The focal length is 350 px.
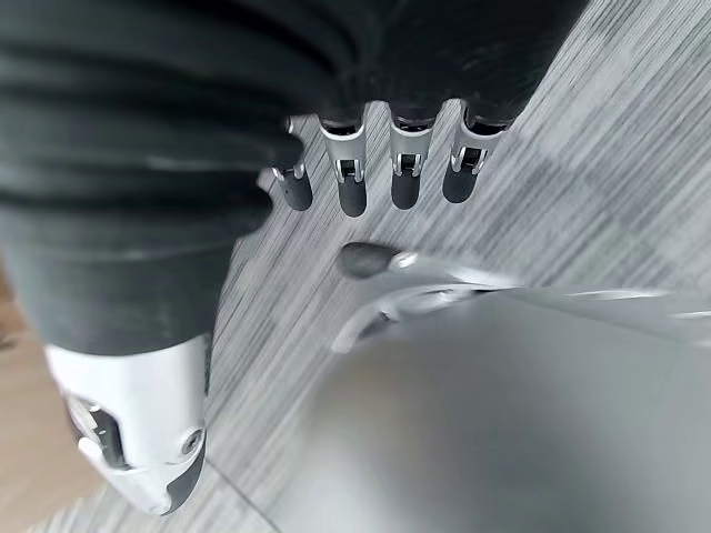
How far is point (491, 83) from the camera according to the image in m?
0.073

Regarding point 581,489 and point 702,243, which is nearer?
point 581,489

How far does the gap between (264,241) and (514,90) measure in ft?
2.086

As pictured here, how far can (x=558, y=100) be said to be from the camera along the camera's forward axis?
19.53 inches

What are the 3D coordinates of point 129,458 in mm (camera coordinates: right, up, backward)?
(-43, -36, -72)

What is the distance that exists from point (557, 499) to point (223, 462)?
821 millimetres

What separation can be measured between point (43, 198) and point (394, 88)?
6.2cm

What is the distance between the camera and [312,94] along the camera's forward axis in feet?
0.182

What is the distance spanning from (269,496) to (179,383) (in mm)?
860

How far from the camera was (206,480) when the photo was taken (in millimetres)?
853

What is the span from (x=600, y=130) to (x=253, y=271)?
610 millimetres

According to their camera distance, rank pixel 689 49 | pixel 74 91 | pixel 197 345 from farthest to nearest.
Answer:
pixel 689 49 > pixel 197 345 > pixel 74 91

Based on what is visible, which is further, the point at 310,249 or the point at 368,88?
the point at 310,249

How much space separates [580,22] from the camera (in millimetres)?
468

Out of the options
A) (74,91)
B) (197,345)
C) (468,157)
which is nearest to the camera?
(74,91)

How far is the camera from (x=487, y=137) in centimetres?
13.4

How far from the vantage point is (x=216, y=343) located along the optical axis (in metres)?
0.772

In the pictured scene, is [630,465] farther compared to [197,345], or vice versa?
[630,465]

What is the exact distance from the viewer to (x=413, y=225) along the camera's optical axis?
1.929ft

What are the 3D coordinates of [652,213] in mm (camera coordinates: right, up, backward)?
(438, 96, -486)

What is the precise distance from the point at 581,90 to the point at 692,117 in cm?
14.4

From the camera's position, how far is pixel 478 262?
1.846 ft

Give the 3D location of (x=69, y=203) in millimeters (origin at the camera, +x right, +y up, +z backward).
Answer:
(-31, 9, -41)
